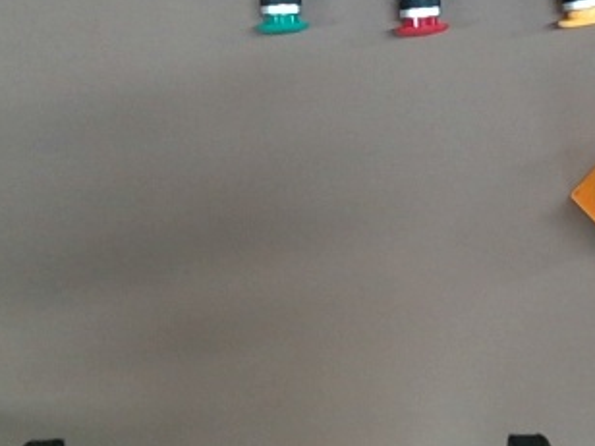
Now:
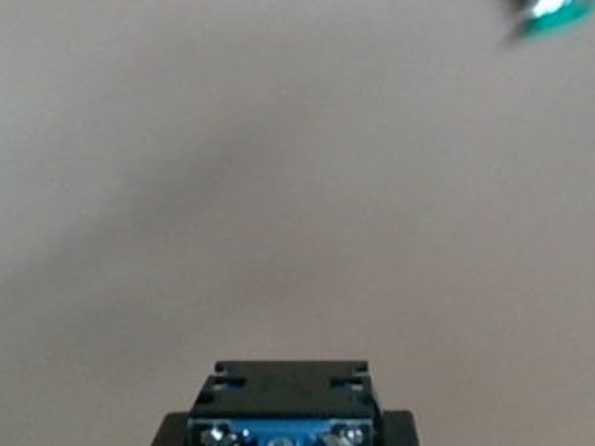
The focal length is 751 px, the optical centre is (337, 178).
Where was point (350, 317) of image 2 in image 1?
[91, 192]
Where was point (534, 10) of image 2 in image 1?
[263, 14]
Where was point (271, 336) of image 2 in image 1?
[30, 187]
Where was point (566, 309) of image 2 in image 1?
[248, 239]
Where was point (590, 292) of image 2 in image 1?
[267, 232]
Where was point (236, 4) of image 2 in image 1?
out of view
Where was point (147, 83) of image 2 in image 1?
out of view
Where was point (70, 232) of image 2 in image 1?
out of view
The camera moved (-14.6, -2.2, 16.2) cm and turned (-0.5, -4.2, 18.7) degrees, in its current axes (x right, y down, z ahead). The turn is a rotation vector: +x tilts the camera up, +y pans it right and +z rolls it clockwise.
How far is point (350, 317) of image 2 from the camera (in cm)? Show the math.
Match in image 1: (91, 192)
Lens distortion: small
Corrected for the turn = (91, 192) rotated by (0.5, 4.2, -18.7) degrees = (166, 253)
Parallax in x = 166 - 350 = -184 px
Pixels from centre = 166 - 337 = -171 px
Depth = (focal length · move right - pixels from centre · move ahead) / parallax = (751 · (-14.6) - (-171) · 16.2) / (-184) = (-10964.6 - (-2770.2)) / (-184) = -8194.4 / (-184) = 44.5 cm
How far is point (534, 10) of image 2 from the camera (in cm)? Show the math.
Match in image 1: (263, 14)
Lens distortion: small
Corrected for the turn = (263, 14) rotated by (0.5, 4.2, -18.7) degrees = (268, 32)
Parallax in x = 268 - 534 = -266 px
Pixels from centre = 268 - 337 = -69 px
Depth = (focal length · move right - pixels from centre · move ahead) / parallax = (751 · (-14.6) - (-69) · 16.2) / (-266) = (-10964.6 - (-1117.8)) / (-266) = -9846.8 / (-266) = 37.0 cm
